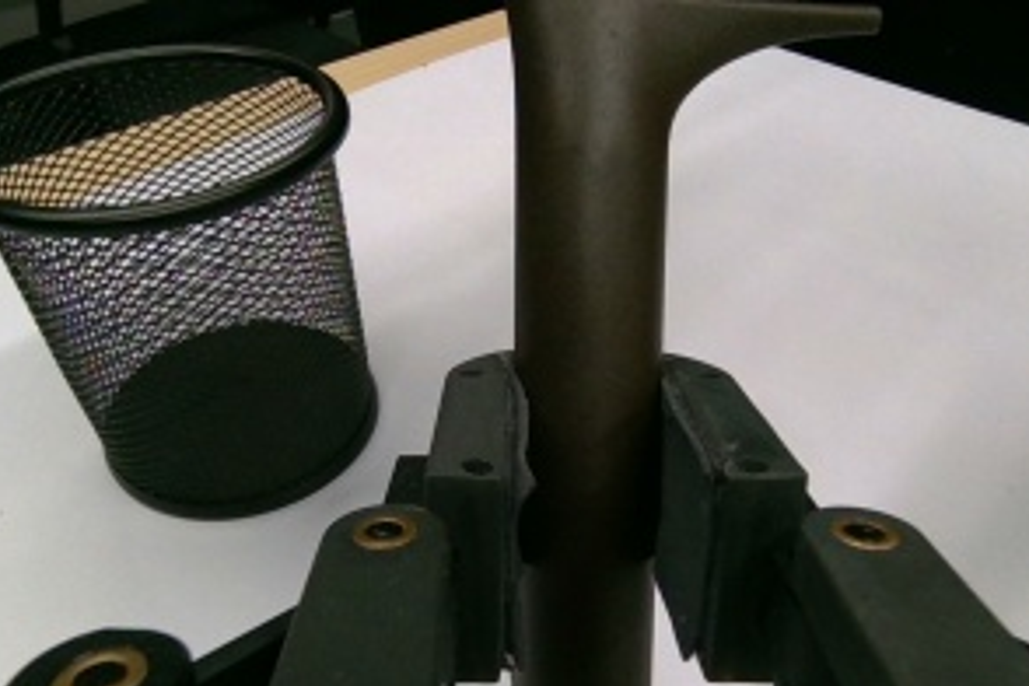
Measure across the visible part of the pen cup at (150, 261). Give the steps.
Real size ≈ 12.4 cm
Endpoints: (129, 54), (177, 513)
Size in the image = √((177 − 129)² + (513 − 54)²) = 462 px
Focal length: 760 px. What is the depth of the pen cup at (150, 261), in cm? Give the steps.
Depth = focal length × real size / size in the image = 760 × 12.4 / 462 = 20.4 cm
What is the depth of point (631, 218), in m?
0.093
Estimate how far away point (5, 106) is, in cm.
18.2
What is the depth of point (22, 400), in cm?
24.7
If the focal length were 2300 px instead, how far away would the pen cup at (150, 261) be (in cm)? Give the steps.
Depth = focal length × real size / size in the image = 2300 × 12.4 / 462 = 61.7 cm
